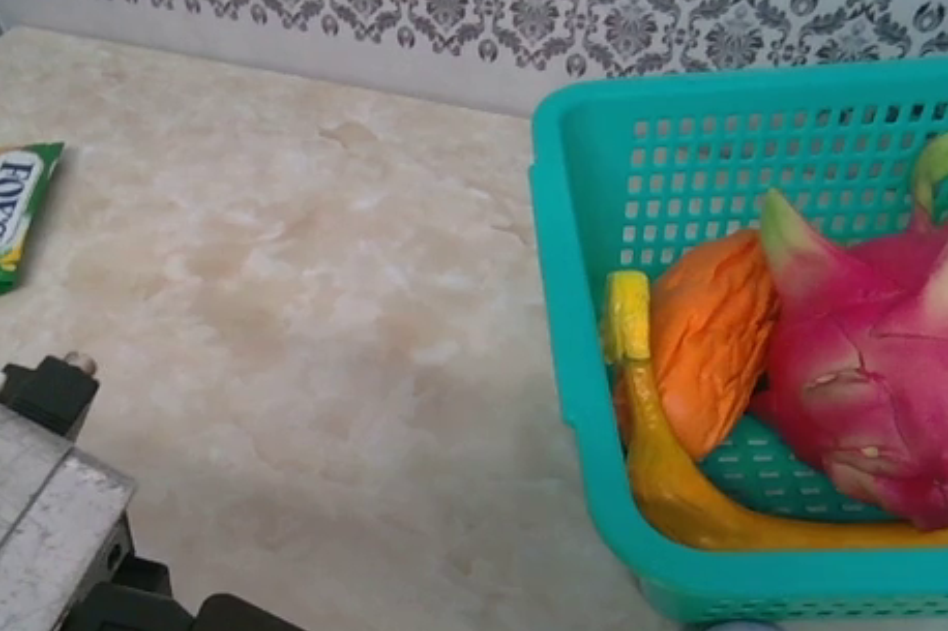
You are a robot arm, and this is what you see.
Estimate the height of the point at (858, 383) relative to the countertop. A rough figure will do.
8cm.
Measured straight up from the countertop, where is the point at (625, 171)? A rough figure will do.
7cm.
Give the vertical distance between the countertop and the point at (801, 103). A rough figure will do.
10cm.
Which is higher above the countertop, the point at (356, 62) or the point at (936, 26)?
The point at (936, 26).
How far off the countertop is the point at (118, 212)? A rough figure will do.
0cm.
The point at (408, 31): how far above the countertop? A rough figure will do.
5cm.
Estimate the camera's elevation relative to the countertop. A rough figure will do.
32cm.
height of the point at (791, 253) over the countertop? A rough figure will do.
9cm.
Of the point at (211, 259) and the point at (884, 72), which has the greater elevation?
The point at (884, 72).
